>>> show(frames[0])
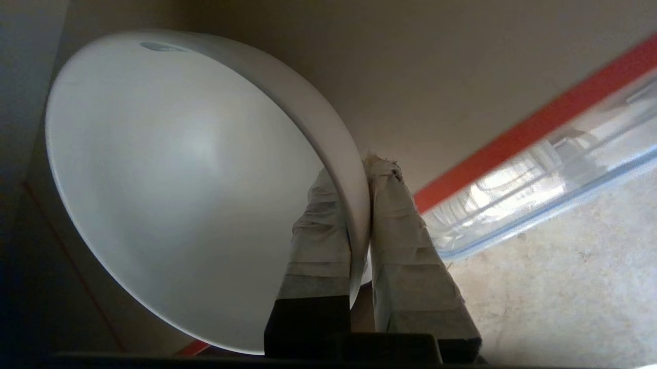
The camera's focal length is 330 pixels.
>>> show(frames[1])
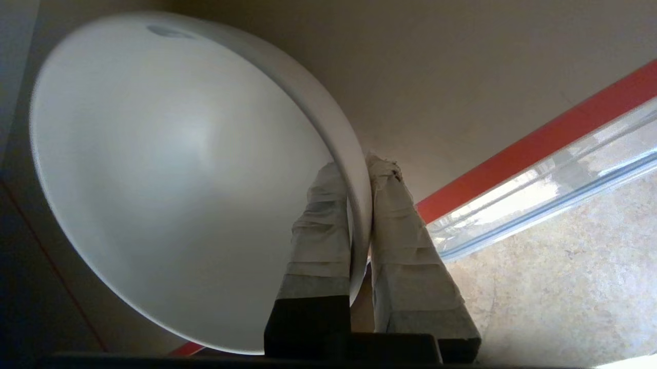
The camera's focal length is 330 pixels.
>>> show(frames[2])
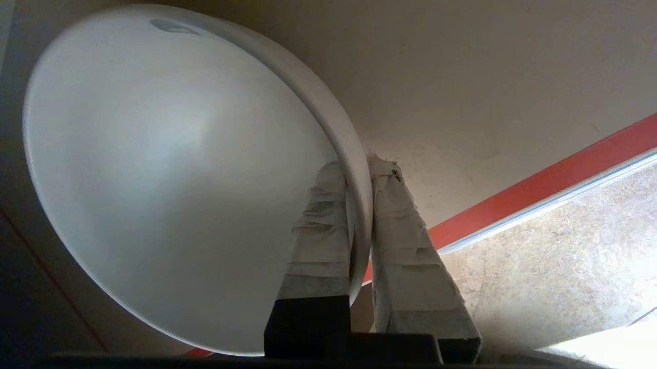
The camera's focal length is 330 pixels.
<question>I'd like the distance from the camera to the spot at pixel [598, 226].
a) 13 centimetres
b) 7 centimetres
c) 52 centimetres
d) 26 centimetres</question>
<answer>c</answer>
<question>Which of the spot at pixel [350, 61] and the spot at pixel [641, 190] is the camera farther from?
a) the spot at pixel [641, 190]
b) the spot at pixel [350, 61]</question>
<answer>a</answer>
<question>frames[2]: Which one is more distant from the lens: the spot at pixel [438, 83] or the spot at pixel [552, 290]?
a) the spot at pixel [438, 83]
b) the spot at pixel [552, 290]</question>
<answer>b</answer>
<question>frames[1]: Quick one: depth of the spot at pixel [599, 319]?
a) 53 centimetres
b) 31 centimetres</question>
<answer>a</answer>
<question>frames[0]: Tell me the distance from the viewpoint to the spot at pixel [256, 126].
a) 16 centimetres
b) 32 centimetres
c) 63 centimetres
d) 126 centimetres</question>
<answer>a</answer>
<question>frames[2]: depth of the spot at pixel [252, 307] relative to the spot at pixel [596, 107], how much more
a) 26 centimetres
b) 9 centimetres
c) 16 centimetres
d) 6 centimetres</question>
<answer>d</answer>
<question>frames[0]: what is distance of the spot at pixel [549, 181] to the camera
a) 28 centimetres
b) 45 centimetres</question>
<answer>a</answer>
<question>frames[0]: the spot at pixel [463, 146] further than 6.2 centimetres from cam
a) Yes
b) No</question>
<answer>a</answer>
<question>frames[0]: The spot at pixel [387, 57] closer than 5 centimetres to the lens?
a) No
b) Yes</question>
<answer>a</answer>
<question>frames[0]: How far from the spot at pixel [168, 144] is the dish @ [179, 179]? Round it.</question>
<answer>2 centimetres</answer>
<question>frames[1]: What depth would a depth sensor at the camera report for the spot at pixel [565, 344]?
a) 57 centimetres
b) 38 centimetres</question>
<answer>a</answer>
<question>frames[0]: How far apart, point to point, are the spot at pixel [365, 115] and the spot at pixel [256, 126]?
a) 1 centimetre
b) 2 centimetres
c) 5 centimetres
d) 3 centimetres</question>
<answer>c</answer>
